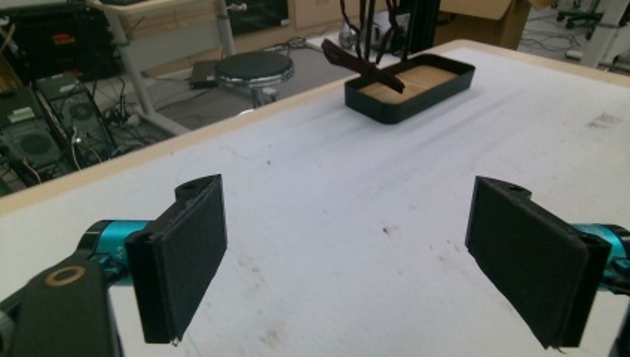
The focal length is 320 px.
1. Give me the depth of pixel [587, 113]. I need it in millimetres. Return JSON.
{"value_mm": 424}
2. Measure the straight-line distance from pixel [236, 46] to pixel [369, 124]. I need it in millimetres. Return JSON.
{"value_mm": 2449}
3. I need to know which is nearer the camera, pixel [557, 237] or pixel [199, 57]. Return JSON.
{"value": "pixel [557, 237]"}
